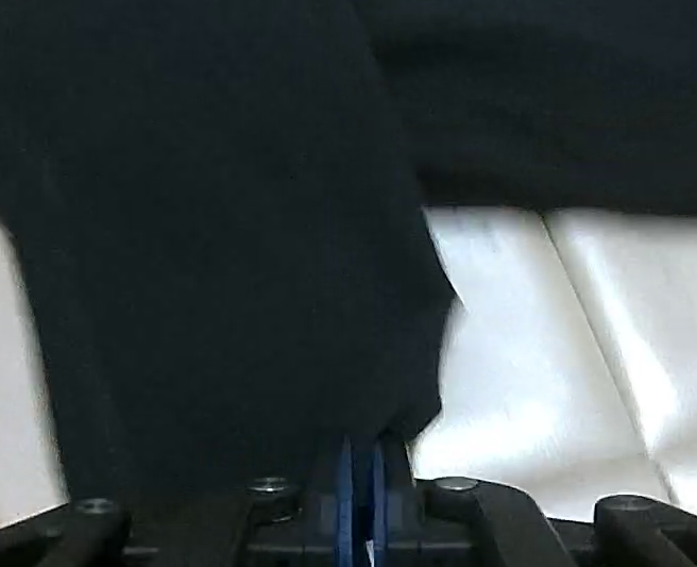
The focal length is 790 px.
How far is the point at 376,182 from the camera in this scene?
255 mm

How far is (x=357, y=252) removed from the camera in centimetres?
24.5

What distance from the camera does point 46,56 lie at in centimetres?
29.4

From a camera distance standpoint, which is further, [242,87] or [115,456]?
[242,87]

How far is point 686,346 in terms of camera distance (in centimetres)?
24.3

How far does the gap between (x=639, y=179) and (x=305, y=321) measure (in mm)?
128

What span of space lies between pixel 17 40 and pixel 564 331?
0.806 feet

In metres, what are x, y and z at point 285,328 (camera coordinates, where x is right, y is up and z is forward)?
(-0.019, -0.013, 0.232)

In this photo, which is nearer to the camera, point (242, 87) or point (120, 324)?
point (120, 324)

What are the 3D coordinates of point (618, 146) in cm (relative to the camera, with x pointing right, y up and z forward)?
(9.7, 4.9, 27.0)

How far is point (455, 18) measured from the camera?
0.313 m

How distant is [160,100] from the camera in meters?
0.273

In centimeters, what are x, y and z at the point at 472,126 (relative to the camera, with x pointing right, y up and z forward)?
(4.2, 5.4, 26.5)

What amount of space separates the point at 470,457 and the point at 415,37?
167 mm

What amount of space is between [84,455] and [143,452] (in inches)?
0.70

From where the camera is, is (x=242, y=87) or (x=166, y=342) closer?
(x=166, y=342)

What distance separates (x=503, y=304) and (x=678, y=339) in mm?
61

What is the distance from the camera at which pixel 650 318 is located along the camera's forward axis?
24.9 centimetres

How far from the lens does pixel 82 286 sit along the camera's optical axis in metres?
0.236

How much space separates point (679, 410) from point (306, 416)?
11.5 cm

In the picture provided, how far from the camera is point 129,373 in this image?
8.79 inches
